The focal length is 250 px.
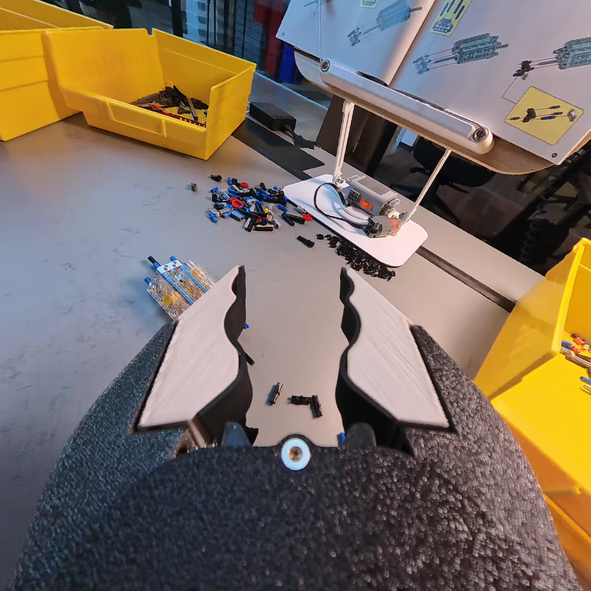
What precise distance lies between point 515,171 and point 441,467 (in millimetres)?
311

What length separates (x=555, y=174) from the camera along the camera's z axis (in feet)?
4.461

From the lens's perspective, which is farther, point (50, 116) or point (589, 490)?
point (50, 116)

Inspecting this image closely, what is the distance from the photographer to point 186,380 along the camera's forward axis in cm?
7.2

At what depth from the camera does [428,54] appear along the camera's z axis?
0.805 feet

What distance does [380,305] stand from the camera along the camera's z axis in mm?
104

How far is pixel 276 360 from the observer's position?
0.214m

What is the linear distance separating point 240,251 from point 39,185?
0.237 metres

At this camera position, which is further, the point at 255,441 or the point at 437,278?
the point at 437,278

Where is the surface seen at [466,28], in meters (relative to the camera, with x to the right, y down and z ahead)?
(0.158, -0.247, 0.229)

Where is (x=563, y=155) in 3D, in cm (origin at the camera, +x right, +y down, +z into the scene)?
(24.1, -12.6, 22.4)

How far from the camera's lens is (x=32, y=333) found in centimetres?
18.1

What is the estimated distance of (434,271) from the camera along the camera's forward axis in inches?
14.31

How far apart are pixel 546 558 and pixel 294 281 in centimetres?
25.0

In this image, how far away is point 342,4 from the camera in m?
0.278

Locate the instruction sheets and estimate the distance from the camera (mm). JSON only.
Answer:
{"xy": [499, 60], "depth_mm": 225}

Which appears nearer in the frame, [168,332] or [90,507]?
[90,507]

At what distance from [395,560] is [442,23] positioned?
15.04 inches
